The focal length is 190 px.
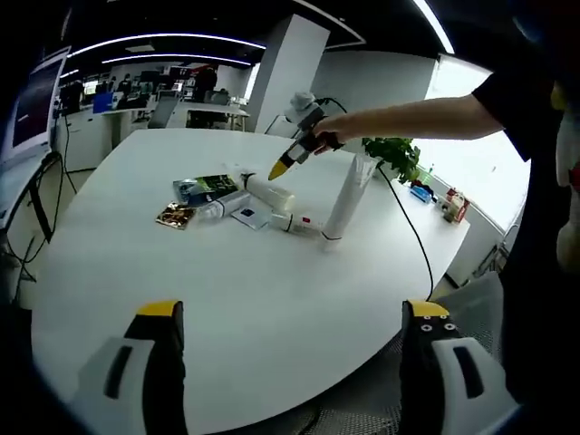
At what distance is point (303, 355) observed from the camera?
0.180 meters

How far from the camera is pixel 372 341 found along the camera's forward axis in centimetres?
21.2

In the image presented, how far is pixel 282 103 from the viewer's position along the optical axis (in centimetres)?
259.4

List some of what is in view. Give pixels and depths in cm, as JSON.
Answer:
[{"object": "green pouch", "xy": [205, 189], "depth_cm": 40.4}, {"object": "white table", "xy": [272, 299], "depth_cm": 23.9}, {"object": "tube", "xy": [349, 201], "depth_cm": 29.7}, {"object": "white bottle", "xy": [268, 189], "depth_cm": 42.5}]

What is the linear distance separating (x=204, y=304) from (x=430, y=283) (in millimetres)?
468

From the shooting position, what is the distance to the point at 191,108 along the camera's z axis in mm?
1868

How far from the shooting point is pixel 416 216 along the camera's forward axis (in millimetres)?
730

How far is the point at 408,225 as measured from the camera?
60.2cm

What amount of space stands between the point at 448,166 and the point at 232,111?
2.911 m

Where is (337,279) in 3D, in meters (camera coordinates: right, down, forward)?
(0.074, 0.105, 0.302)

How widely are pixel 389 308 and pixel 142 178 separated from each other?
2.005 feet

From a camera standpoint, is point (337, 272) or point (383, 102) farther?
point (383, 102)

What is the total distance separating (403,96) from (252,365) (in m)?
3.107

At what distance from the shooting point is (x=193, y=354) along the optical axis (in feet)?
0.467

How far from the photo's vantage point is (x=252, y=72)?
14.984 ft

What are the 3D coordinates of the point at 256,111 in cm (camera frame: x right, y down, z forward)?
(-56.4, -161.8, 259.6)

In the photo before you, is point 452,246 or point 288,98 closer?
point 452,246

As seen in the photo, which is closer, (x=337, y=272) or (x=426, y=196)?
(x=337, y=272)
